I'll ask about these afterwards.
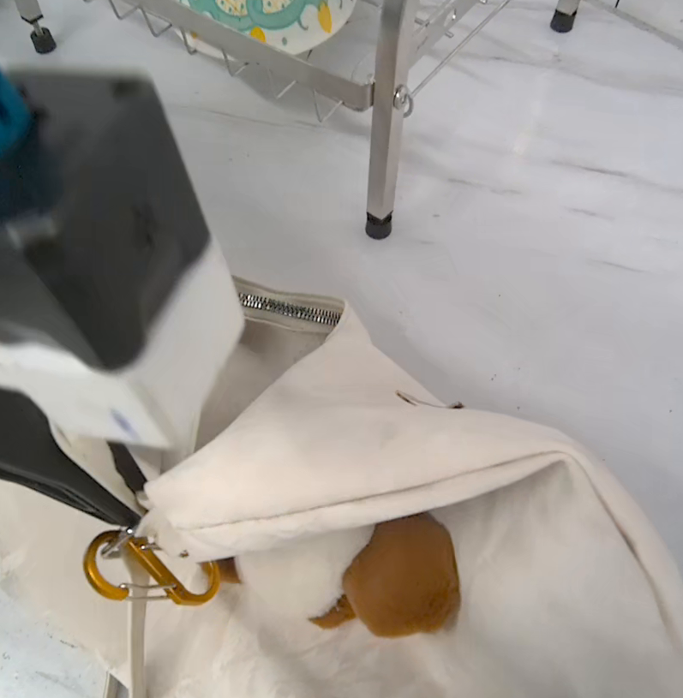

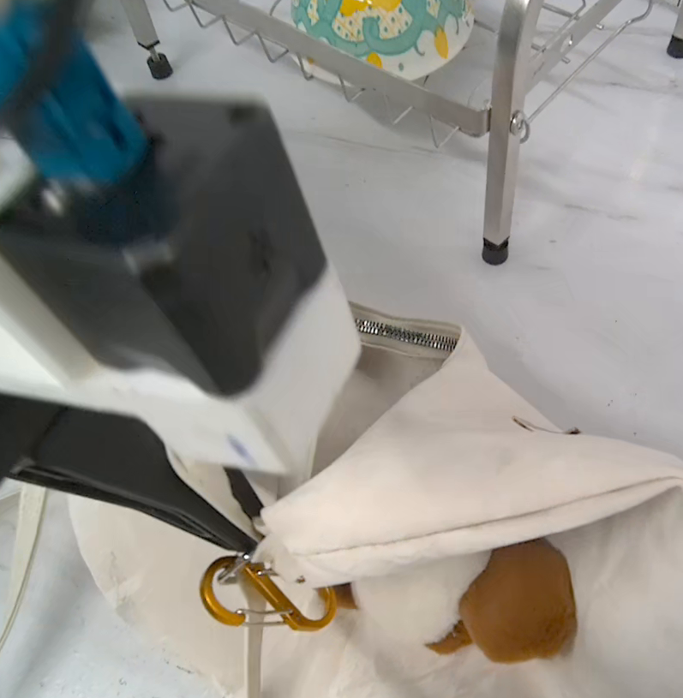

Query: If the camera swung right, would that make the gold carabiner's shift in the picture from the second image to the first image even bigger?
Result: yes
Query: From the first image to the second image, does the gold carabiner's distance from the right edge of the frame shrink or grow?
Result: shrink
